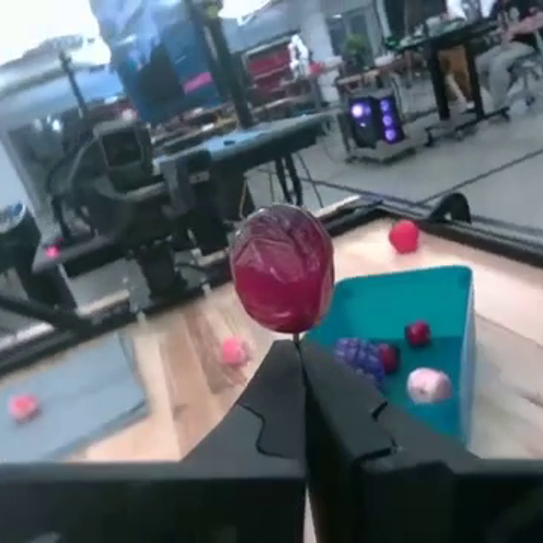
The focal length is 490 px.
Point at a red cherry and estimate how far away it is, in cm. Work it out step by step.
Pixel: (282, 249)
Edges: (282, 205), (282, 332)
Span in pixels = 332 - 205 = 127 px
True span ≈ 2.6 cm
Depth = focal length × true span / span in pixels = 490 × 2.6 / 127 = 10.0 cm
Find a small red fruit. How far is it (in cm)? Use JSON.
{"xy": [386, 349], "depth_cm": 42.0}
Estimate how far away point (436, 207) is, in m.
0.673
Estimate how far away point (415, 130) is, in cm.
467.7
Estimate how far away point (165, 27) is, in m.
1.061
